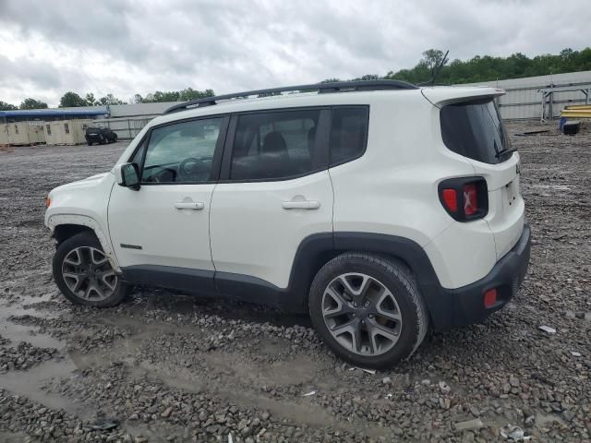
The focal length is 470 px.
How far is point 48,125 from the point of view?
37.4m

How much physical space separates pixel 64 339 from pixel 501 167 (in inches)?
145

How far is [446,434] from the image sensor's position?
2543 millimetres

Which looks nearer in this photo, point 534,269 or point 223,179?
point 223,179

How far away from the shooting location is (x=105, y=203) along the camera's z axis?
4156 mm

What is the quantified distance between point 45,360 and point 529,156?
13.2 metres

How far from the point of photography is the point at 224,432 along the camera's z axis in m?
2.67

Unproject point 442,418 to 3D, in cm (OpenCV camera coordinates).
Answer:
(84, 113, 266)

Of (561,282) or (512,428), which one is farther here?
(561,282)

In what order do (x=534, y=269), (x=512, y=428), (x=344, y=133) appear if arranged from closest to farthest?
1. (x=512, y=428)
2. (x=344, y=133)
3. (x=534, y=269)

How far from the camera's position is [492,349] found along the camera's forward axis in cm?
332

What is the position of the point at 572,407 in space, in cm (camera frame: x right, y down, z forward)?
(159, 106, 266)

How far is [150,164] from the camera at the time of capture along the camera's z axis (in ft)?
13.2

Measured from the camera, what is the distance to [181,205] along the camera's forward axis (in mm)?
3660

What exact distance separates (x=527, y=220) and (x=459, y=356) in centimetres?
424

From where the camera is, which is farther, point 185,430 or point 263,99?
point 263,99

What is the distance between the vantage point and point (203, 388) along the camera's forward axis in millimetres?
3107

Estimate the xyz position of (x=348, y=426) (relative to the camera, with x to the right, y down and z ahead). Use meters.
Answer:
(0.30, 1.17, 2.66)

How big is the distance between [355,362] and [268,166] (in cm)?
151

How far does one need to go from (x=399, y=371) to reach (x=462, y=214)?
1.15 m

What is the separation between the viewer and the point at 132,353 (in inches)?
142

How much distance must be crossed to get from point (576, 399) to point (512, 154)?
169 centimetres

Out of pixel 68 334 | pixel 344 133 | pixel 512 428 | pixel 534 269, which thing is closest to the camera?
pixel 512 428
